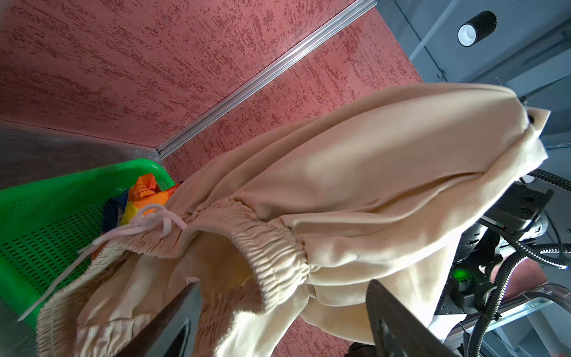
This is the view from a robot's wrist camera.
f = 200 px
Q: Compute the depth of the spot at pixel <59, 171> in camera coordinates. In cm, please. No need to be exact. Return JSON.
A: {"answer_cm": 43}
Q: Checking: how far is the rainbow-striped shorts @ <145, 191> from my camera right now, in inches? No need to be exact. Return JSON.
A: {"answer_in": 17}
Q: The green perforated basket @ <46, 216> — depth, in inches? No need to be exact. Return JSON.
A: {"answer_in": 14}
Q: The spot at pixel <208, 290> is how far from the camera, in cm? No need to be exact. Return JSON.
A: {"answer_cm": 17}
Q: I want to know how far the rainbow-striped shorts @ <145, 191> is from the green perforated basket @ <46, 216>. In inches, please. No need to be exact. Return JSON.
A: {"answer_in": 6}
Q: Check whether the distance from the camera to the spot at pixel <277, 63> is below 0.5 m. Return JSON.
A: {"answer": false}
